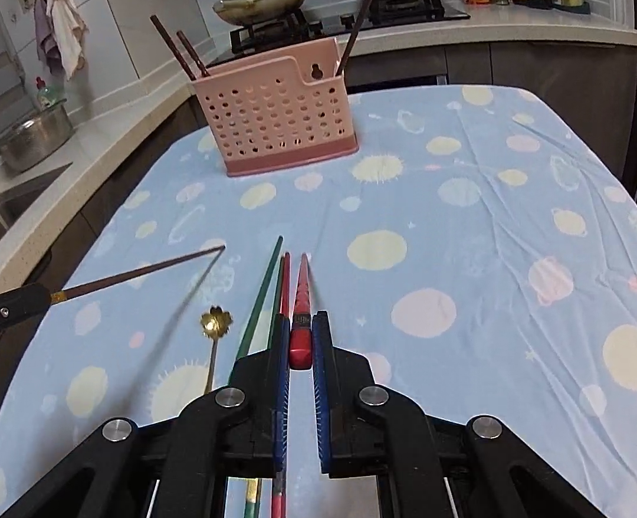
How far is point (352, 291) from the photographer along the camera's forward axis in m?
0.299

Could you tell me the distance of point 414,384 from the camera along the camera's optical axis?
0.745 feet

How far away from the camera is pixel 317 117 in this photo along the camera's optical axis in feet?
1.403

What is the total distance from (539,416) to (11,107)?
1425mm

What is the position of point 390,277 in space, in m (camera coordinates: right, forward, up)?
(0.060, 0.299, -0.016)

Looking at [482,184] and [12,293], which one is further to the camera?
[482,184]

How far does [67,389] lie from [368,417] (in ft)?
1.103

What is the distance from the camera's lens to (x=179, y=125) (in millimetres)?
836

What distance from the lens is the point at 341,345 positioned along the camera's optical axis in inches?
10.40

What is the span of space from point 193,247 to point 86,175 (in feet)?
1.068

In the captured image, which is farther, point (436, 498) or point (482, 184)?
point (482, 184)

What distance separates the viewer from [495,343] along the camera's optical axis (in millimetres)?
231

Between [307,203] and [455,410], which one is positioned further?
[307,203]

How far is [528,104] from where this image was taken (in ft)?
1.530

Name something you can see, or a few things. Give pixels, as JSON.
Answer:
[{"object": "red chopstick", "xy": [301, 311]}]

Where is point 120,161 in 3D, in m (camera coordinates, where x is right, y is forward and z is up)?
(-0.384, 0.619, 0.185)

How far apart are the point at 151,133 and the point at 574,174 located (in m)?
0.789

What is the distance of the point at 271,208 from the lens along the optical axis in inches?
16.09
